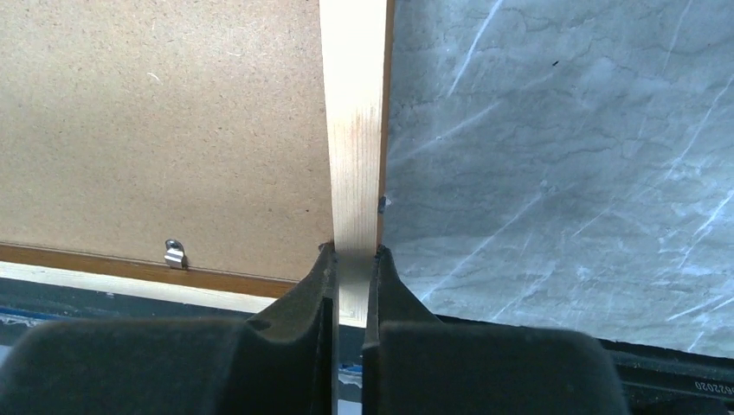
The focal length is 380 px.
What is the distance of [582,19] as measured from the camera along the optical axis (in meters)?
0.094

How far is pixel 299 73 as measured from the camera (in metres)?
0.114

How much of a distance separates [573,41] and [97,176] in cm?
17.9

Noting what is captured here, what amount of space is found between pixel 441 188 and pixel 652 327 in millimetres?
131

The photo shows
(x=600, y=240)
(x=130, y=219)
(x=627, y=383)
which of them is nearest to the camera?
(x=600, y=240)

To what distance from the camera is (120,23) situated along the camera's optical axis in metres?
0.111

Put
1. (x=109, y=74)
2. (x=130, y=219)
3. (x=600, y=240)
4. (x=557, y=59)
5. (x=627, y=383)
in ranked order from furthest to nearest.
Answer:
(x=627, y=383) > (x=130, y=219) > (x=600, y=240) > (x=109, y=74) > (x=557, y=59)

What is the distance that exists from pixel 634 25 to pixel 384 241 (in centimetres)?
10.9

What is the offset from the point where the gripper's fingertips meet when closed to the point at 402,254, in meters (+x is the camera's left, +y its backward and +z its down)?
(-0.018, -0.015, 0.003)

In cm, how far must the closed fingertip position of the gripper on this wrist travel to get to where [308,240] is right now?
2.5

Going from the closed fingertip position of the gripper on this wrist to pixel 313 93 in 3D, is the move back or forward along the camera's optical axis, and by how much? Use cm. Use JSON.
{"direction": "back", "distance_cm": 3.2}

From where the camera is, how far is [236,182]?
0.145 metres

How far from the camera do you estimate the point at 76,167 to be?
15.3 cm

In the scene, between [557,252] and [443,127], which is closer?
[443,127]

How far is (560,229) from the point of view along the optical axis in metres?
0.142

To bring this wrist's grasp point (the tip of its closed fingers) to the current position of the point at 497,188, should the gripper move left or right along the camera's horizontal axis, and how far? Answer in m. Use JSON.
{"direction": "right", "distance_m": 0.050}

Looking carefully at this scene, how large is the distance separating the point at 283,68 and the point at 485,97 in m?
0.061

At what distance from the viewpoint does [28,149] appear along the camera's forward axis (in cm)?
15.0

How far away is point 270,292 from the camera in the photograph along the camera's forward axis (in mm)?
176

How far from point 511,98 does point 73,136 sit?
0.522 ft

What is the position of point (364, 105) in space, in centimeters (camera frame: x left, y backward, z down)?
(0.3, -10.4, -2.8)

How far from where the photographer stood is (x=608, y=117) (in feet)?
0.362

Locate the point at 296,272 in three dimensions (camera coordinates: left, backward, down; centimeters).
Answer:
(3.6, -17.3, 3.1)

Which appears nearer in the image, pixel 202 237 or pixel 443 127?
pixel 443 127

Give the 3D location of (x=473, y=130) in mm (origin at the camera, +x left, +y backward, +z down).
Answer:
(-32, -119, -24)

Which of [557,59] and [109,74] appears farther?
[109,74]

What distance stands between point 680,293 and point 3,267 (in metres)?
0.323
